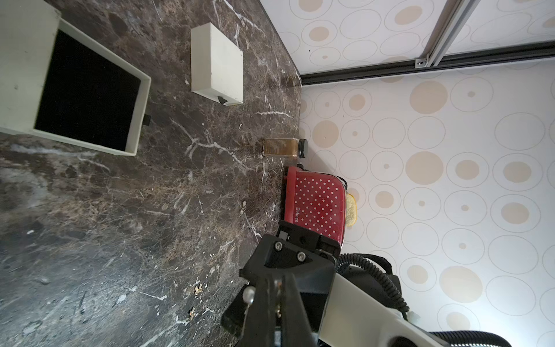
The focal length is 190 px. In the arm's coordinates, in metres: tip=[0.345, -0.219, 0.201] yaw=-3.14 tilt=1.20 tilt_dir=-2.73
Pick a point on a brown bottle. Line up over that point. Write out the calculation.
Brown bottle: at (278, 147)
Where the gripper would land: (74, 228)
Error right in the image ≈ 0.352 m
Error up in the image ≈ 0.074 m
Image right, in the arm's axes = (cos(yaw), sin(yaw)) = (cos(-3.14), sin(-3.14)) = (-1.000, -0.002)
Image up, in the arm's axes = (-sin(yaw), cos(yaw)) = (0.002, -1.000)
Move = error right × image right + error up × image up = 0.352 × (-1.000, -0.002) + 0.074 × (0.002, -1.000) = (-0.352, -0.075) m
Target = tip + move = (0.345, -0.219) + (-0.352, -0.075) = (-0.007, -0.294) m
Length of the move = √((-0.352)² + (-0.075)²) = 0.360 m
Lined up already (within 0.02 m)? 0.360 ≥ 0.02, so no
